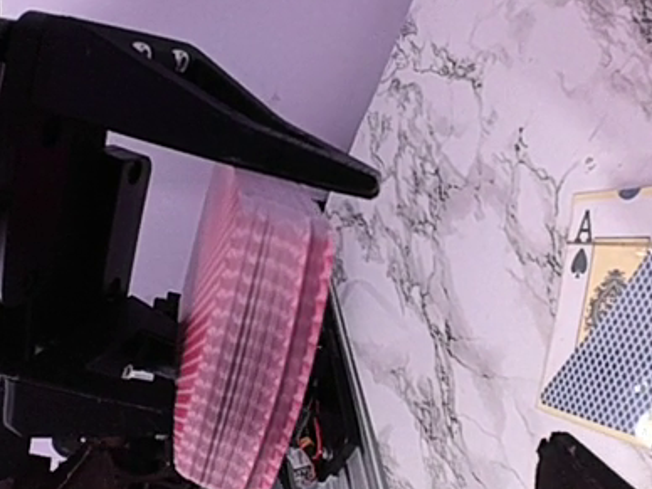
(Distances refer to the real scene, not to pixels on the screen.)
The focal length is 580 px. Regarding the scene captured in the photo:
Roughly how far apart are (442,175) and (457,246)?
0.195 feet

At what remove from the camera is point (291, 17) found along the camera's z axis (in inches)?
21.03

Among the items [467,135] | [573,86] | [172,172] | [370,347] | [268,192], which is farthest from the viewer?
[172,172]

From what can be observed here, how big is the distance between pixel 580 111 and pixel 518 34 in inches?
3.49

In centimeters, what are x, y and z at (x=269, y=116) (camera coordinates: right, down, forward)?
(-1.5, -3.3, 14.7)

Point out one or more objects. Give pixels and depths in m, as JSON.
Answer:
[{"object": "card box", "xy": [639, 313], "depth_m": 0.180}]

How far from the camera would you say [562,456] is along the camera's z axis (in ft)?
0.288

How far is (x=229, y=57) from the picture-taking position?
1.805 feet

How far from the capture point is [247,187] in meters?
0.109

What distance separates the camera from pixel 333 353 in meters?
0.483

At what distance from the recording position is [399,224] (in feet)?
1.409

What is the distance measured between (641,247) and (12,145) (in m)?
0.196

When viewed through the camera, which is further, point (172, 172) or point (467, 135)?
point (172, 172)

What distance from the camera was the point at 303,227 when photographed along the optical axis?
9.5cm

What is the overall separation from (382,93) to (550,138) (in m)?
0.264

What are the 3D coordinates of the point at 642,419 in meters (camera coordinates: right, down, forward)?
(0.105, 0.061, 0.168)

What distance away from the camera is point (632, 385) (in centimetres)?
17.6

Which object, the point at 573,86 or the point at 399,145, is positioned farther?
the point at 399,145
